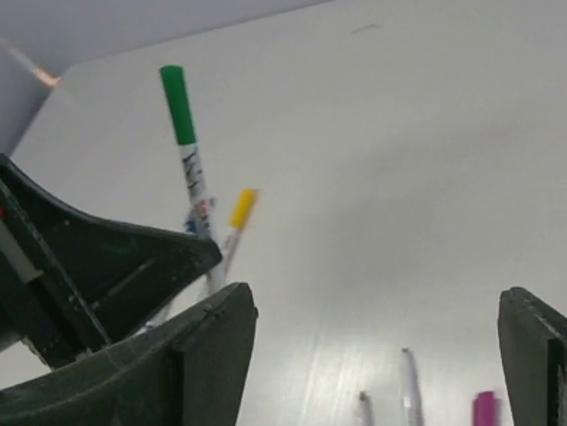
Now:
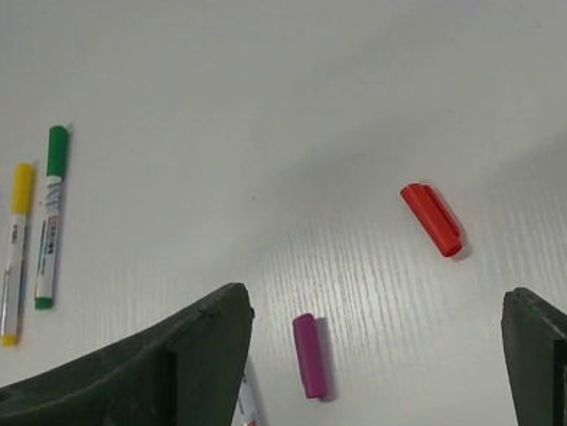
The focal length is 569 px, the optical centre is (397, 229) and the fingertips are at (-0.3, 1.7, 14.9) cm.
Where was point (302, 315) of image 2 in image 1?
[482, 393]
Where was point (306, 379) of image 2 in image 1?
out of view
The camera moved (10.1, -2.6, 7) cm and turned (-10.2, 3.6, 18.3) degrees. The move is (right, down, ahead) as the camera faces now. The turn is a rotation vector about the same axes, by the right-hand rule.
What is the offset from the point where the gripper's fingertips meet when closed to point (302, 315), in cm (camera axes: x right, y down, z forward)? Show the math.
In image 1: (482, 393)
Lens distortion: small
With the camera's turn undone = (482, 393) rotated by (10.2, -3.6, -18.3) degrees = (474, 261)
Parallax in x = 474 − 302 = 172 px
Pixels from centre = 474 − 397 = 77 px
Depth = (focal length × move right − pixels from centre × move ahead) ÷ parallax = (569 × 10.1 − 77 × 7) ÷ 172 = (5746.9 − 539) ÷ 172 = 5207.9 ÷ 172 = 30.3 cm
Right of the camera = (x − centre x) × depth ÷ focal length = (302 − 397) × 30.3 ÷ 569 = -5.1 cm
Down from the camera = (y − centre y) × depth ÷ focal length = (315 − 229) × 30.3 ÷ 569 = 4.6 cm
From the fingertips = (right, down, depth) − fingertips = (-5.1, 4.6, 30.3) − (-0.3, 1.7, 14.9) = (-4.8, 2.9, 15.4) cm
Between the fingers? no
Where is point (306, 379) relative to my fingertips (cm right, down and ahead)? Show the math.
In image 1: out of view, so can't triangulate
Depth by eye ≈ 28.4 cm
Right of the camera = (x − centre x) × depth ÷ focal length = (306 − 397) × 28.4 ÷ 569 = -4.5 cm
Down from the camera = (y − centre y) × depth ÷ focal length = (379 − 229) × 28.4 ÷ 569 = 7.5 cm
From the fingertips = (right, down, depth) − fingertips = (-4.5, 7.5, 28.4) − (-0.3, 1.7, 14.9) = (-4.2, 5.8, 13.5) cm
Between the fingers? no
